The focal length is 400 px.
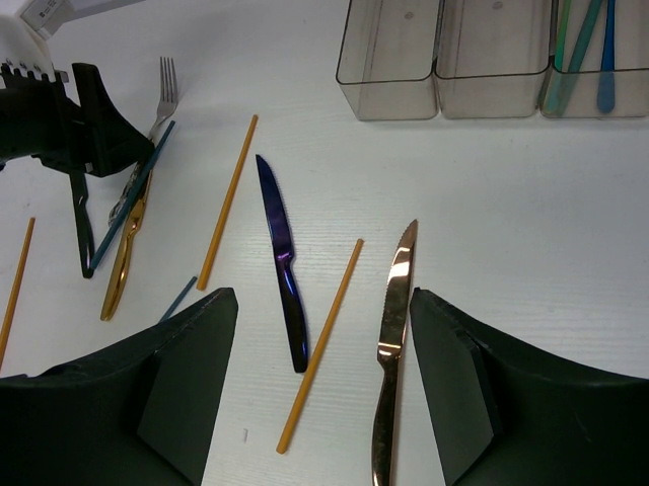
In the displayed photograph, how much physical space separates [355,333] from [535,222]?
0.538 ft

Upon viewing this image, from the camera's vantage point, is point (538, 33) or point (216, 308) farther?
point (538, 33)

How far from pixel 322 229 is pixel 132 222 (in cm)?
22.3

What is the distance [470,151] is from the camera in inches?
13.04

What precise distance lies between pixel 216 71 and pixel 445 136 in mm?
272

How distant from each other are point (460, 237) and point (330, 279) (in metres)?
0.113

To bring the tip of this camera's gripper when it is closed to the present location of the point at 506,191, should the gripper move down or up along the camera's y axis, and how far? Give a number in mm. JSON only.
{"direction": "up", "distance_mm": 60}

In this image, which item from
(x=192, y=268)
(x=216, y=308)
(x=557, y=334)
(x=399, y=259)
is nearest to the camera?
(x=216, y=308)

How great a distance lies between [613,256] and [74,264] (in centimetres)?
51.9

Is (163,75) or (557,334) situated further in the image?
(163,75)

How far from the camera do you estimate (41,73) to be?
330 mm

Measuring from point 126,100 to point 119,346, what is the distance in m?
0.490

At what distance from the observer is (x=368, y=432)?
30.4 cm

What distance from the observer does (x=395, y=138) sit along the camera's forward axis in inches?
14.06

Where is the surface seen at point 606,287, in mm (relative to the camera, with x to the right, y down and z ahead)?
(199, 32, 274)

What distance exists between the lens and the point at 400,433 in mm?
296

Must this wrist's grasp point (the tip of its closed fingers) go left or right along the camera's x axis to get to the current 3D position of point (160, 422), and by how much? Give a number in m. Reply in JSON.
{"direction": "left", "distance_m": 0.034}

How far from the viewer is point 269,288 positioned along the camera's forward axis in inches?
14.30

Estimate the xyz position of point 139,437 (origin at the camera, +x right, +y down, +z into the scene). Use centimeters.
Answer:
(-3.4, 3.7, 7.5)

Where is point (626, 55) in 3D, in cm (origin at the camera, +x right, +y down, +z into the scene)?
(23.6, -14.4, 30.6)

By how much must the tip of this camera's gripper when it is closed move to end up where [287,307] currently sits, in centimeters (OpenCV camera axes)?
(-2.9, 3.7, 20.0)

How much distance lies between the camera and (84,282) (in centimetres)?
44.2

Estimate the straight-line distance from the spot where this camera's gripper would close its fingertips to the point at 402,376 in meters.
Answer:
0.187

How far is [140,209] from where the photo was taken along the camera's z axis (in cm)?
43.7

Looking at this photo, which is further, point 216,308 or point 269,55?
point 269,55

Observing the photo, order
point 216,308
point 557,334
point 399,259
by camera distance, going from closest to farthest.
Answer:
point 216,308, point 557,334, point 399,259

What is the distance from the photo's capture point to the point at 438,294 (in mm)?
312
